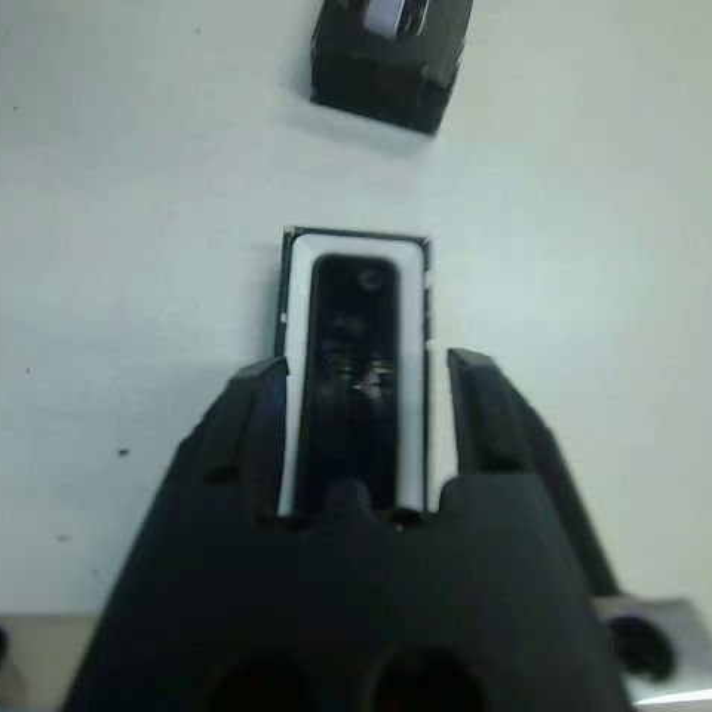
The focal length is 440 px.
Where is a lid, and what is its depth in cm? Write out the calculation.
Position in the image: (389, 52)
Endpoints: (314, 34), (458, 70)
Size in the image = √((458 − 314)² + (70 − 34)²) = 148 px
True size ≈ 5.3 cm
Distance = focal length × true size ÷ size in the image = 440 × 5.3 ÷ 148 = 15.8 cm
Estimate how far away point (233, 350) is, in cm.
15.3
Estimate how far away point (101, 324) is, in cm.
15.0
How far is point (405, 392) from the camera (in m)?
0.14
